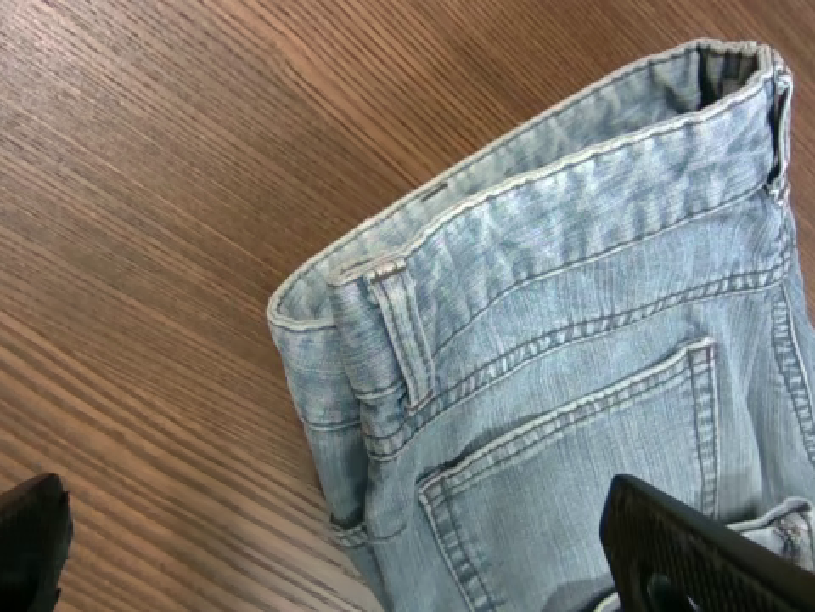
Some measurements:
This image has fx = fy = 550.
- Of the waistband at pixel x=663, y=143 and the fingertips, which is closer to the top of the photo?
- the waistband at pixel x=663, y=143
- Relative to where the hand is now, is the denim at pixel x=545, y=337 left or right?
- right
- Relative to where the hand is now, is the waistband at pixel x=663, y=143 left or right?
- right
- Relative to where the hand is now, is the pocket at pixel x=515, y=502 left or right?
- right
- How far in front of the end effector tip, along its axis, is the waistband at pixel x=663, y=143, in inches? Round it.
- 6 inches
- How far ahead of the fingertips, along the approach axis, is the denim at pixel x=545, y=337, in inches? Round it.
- 5 inches
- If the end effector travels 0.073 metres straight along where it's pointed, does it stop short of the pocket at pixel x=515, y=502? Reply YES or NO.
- YES
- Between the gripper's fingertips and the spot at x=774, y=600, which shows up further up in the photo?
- the gripper's fingertips
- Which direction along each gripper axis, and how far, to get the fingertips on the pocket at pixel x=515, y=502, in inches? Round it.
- right by 3 inches, then down by 4 inches, then forward by 4 inches
